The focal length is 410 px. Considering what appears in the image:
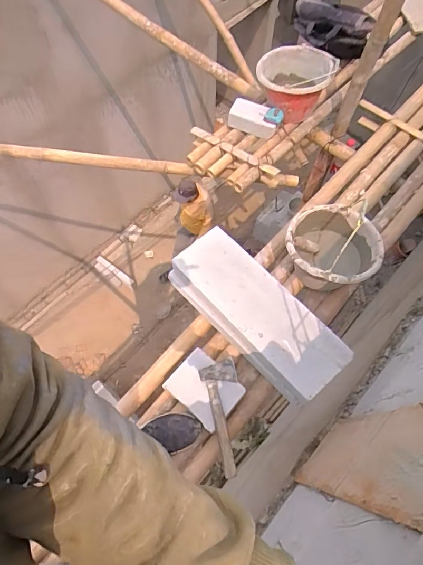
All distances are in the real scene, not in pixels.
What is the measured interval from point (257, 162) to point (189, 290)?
69.0cm

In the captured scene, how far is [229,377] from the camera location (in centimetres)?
123.4

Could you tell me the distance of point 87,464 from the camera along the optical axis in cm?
27.2

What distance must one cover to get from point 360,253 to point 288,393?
51.9cm

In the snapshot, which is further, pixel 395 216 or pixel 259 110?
pixel 259 110

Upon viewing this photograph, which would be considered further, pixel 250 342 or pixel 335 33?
pixel 335 33

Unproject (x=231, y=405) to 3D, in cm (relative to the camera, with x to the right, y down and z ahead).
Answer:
(5.9, 36.8, 121.9)

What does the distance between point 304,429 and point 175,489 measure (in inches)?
91.30

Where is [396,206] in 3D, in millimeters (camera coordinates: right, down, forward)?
(720, -295, 1590)

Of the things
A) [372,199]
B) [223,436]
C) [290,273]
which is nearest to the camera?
[223,436]

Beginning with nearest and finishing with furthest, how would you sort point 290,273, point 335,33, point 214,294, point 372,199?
point 214,294 < point 290,273 < point 372,199 < point 335,33

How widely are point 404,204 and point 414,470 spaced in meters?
1.217

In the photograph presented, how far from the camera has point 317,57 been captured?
1.710 m

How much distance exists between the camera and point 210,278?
1.288 meters

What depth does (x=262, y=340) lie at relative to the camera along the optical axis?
3.949 ft

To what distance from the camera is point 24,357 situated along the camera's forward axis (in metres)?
0.265

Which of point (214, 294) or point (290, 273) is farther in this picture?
point (290, 273)

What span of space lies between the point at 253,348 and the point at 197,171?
858 mm

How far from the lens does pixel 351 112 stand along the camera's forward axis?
173.7 centimetres

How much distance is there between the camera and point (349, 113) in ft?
5.696

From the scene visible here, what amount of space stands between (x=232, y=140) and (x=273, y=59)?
14.64 inches

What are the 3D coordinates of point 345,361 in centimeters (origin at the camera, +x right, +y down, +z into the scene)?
(38.3, 22.5, 116.4)

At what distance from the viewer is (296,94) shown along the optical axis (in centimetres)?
163.7
